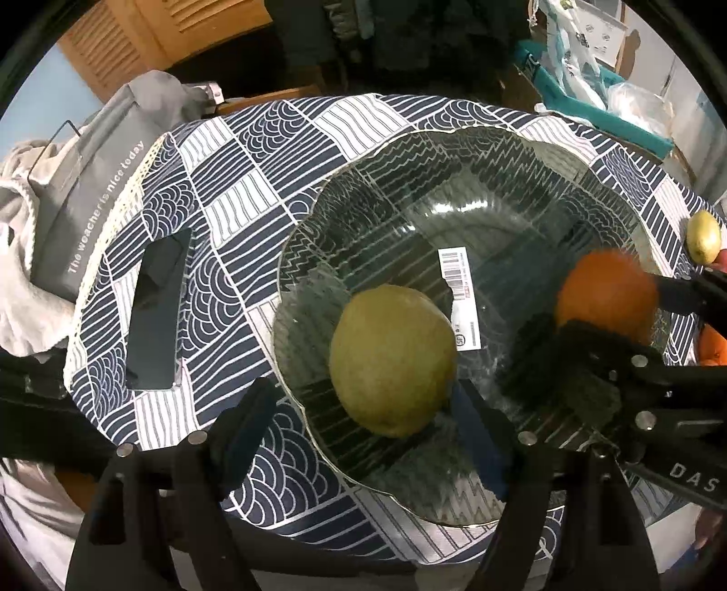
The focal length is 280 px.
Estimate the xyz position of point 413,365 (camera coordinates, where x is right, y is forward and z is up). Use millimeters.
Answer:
(20, 104, -23)

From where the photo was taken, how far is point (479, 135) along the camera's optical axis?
0.548 ft

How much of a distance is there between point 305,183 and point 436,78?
548mm

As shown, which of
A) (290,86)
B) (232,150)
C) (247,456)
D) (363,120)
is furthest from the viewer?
(290,86)

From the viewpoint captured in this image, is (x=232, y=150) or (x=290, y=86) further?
(x=290, y=86)

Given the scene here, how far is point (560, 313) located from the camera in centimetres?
10.6

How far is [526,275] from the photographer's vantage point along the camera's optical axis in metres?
0.173

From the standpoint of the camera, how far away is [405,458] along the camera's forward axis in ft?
0.473

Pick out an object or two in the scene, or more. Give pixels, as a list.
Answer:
- glass bowl (455, 150)

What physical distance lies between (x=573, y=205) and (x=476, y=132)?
0.091 meters

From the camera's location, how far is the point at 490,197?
0.624 feet

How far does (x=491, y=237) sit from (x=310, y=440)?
0.616 feet

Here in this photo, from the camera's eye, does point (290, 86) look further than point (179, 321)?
Yes

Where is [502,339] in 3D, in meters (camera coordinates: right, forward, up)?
(0.091, 0.163, -0.021)

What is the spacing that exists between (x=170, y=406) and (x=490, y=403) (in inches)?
9.26

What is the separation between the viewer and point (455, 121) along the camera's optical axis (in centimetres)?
21.4

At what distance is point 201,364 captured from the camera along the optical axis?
18.9 cm

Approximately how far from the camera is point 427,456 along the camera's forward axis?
0.470ft
